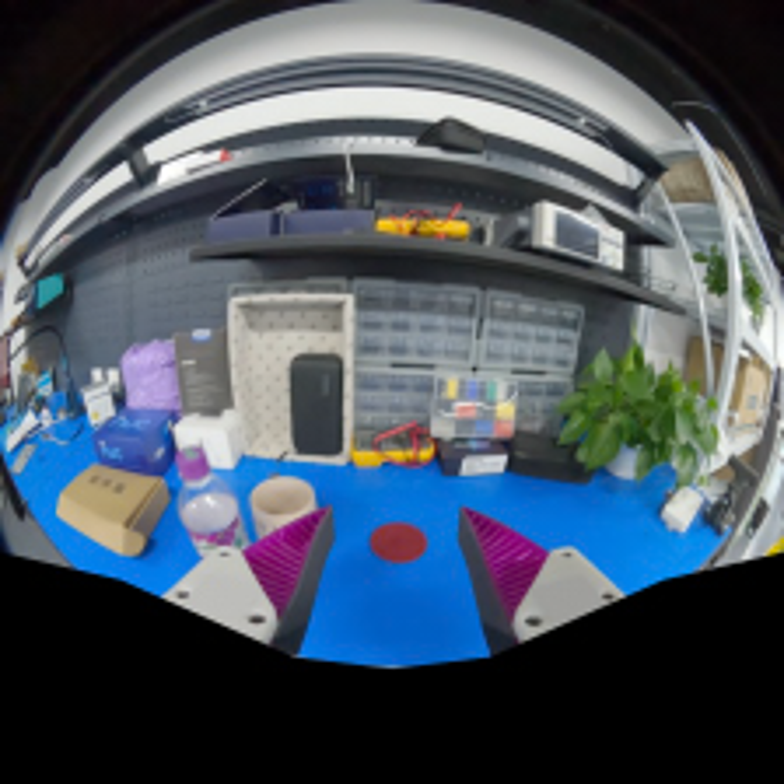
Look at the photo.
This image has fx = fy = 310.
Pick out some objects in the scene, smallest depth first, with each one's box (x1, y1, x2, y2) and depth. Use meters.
- clear plastic bottle: [175, 448, 248, 556], 0.209 m
- red round coaster: [371, 522, 427, 564], 0.426 m
- beige cup: [252, 476, 315, 539], 0.433 m
- purple bag: [119, 340, 182, 413], 0.560 m
- black speaker: [290, 354, 343, 455], 0.570 m
- beige storage bin: [228, 294, 354, 466], 0.611 m
- clear plastic organizer box: [354, 280, 483, 368], 0.642 m
- clear plastic organizer box: [430, 374, 518, 441], 0.651 m
- clear plastic organizer box: [480, 290, 584, 374], 0.657 m
- clear plastic organizer box: [354, 368, 434, 430], 0.696 m
- clear plastic organizer box: [511, 374, 574, 438], 0.723 m

